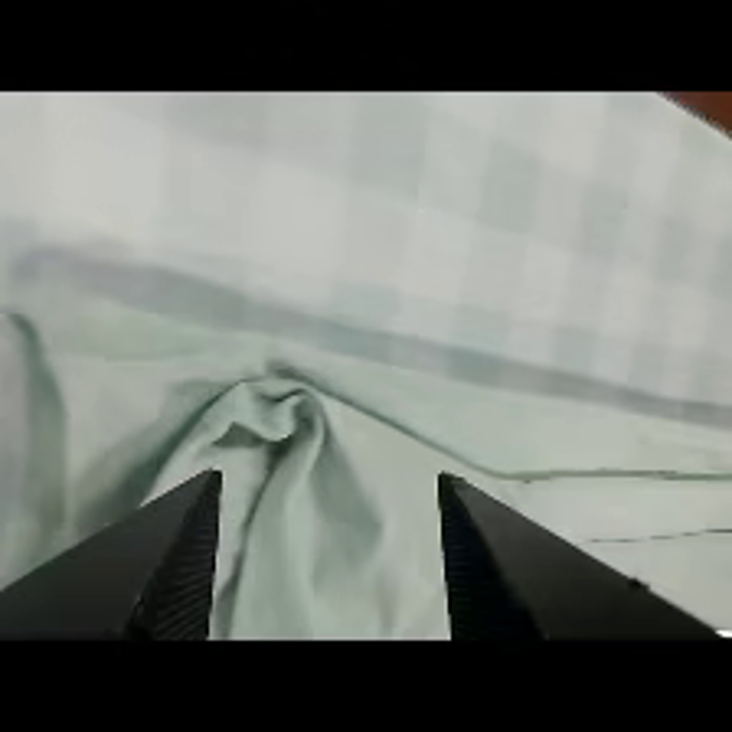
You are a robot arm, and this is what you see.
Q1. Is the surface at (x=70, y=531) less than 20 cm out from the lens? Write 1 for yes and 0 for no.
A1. 0

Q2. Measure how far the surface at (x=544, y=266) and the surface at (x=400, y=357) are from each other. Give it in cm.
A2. 9.8 cm

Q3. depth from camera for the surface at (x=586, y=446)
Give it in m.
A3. 0.458 m

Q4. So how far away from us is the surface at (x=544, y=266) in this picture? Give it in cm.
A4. 39.8 cm

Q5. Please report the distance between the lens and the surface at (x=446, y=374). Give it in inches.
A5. 14.9 in

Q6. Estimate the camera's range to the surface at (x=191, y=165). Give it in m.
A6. 0.274 m

